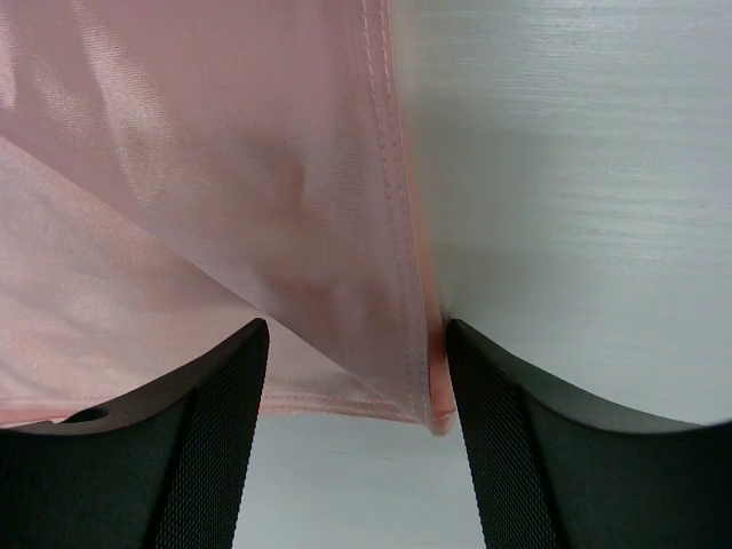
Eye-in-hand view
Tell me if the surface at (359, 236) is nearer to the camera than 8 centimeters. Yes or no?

no

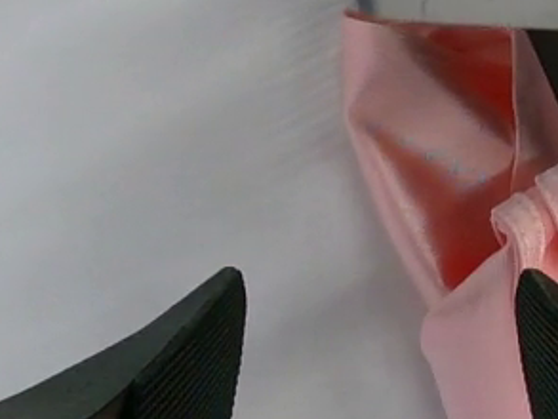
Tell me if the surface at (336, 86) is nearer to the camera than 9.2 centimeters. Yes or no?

no

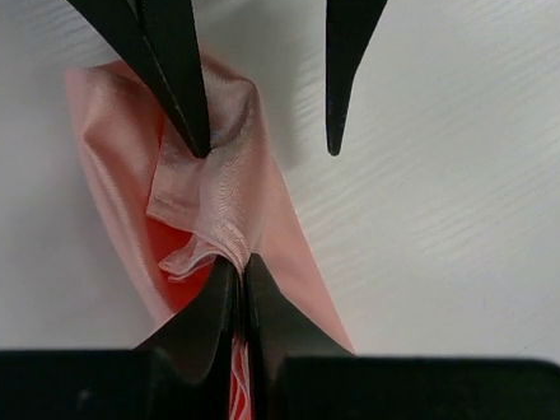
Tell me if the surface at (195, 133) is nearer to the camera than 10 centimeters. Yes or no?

no

